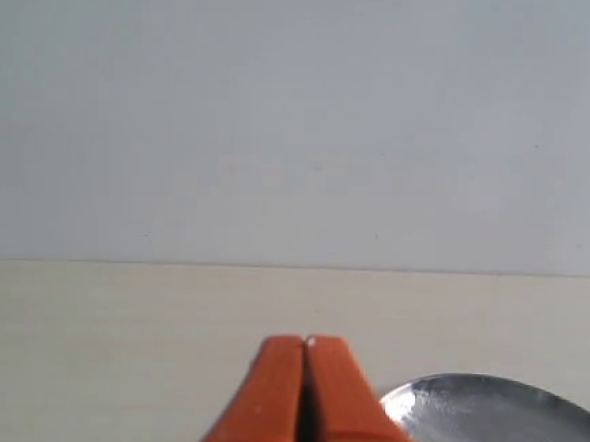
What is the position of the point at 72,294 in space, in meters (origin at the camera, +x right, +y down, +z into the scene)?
(-0.213, 0.071, 0.647)

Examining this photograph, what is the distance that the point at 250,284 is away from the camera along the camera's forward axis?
700 mm

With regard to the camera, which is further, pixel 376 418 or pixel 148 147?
pixel 148 147

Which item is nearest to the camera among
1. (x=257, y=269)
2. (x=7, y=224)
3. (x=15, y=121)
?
(x=15, y=121)

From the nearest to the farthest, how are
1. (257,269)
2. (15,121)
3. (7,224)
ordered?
(15,121), (7,224), (257,269)

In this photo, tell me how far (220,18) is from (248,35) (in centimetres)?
2.9

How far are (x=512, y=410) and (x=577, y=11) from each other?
0.374 m

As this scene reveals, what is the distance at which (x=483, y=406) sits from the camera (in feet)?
1.892

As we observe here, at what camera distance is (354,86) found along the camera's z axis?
639mm

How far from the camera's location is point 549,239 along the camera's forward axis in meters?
0.770

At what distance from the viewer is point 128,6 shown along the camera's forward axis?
57.5cm

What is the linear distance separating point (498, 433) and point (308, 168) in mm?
302

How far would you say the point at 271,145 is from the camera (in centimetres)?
65.9

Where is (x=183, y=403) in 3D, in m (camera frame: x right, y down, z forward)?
(-0.089, 0.147, 0.542)

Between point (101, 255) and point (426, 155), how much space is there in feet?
1.159

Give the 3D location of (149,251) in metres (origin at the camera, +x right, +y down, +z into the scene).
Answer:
(-0.152, 0.032, 0.703)

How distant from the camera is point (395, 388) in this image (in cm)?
58.8

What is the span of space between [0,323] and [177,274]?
17.2cm

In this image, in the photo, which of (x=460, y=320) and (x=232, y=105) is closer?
(x=232, y=105)

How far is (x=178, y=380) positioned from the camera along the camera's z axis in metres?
0.564

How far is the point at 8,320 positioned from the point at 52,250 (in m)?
0.101

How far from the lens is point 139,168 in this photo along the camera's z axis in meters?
0.652

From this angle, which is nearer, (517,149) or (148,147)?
(148,147)
